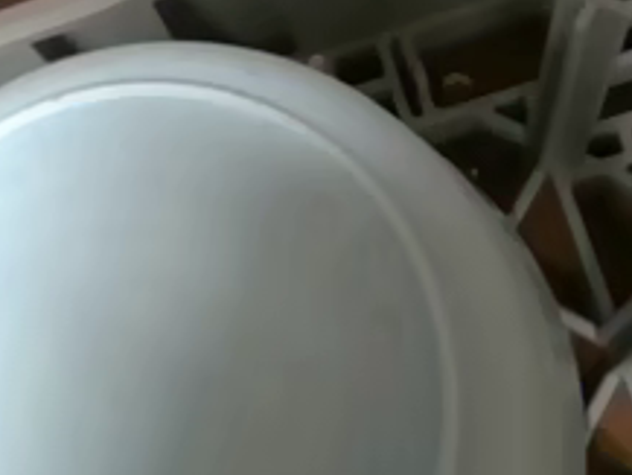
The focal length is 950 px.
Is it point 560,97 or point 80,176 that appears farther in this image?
point 560,97

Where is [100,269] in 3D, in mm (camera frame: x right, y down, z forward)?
(-28, 4, 123)

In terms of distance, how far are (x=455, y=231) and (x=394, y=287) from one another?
0.011 meters

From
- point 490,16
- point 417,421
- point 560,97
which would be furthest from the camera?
point 490,16

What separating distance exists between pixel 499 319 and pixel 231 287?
0.110ft

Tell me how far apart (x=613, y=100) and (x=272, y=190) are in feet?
0.486

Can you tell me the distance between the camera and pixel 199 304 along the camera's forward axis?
12.0 cm

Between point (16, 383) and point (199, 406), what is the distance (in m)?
0.025

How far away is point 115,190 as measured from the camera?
12.5 cm

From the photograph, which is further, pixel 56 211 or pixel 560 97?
pixel 560 97

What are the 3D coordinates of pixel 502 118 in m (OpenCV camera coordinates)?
(0.046, -0.030, 0.242)

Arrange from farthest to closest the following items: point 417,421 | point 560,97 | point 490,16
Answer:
1. point 490,16
2. point 560,97
3. point 417,421

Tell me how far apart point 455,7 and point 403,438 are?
0.532 feet

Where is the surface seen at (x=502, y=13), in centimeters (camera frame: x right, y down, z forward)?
(4.9, -5.9, 25.5)

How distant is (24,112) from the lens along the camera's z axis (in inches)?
5.06

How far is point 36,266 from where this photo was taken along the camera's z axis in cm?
12.4

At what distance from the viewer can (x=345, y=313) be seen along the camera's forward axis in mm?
118

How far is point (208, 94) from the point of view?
12.6 cm

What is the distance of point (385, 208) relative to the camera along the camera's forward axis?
12.0cm

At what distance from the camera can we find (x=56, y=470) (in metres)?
0.116

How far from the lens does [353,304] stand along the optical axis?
118 millimetres
